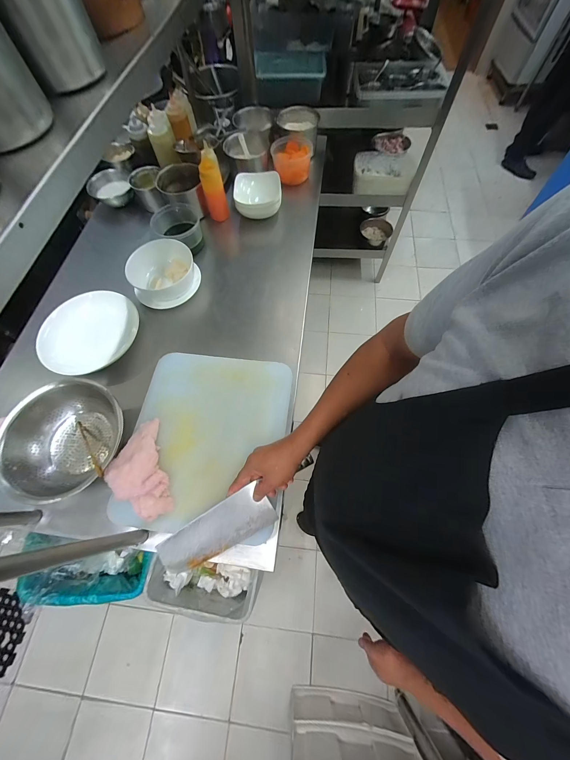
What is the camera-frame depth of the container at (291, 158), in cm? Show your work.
Edges: (290, 136), (290, 187)
Real size across the line of sight ≈ 18.6 cm
Apparent size = 187 − 136 = 51 px
Focal length ≈ 270 px
Depth = focal length × real size ÷ apparent size = 270 × 18.6 ÷ 51 = 98.5 cm
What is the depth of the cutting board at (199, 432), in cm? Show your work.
Edges: (233, 358), (173, 532)
Real size across the line of sight ≈ 41.4 cm
Apparent size = √((233 − 173)² + (532 − 358)²) = 184 px
Depth = focal length × real size ÷ apparent size = 270 × 41.4 ÷ 184 = 60.8 cm
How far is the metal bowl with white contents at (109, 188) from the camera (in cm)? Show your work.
Edges: (86, 188), (131, 188)
Real size across the line of sight ≈ 15.8 cm
Apparent size = 131 − 86 = 45 px
Depth = focal length × real size ÷ apparent size = 270 × 15.8 ÷ 45 = 94.8 cm
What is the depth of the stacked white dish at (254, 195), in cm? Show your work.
Edges: (257, 172), (257, 220)
Real size across the line of sight ≈ 15.9 cm
Apparent size = 220 − 172 = 48 px
Depth = focal length × real size ÷ apparent size = 270 × 15.9 ÷ 48 = 89.4 cm
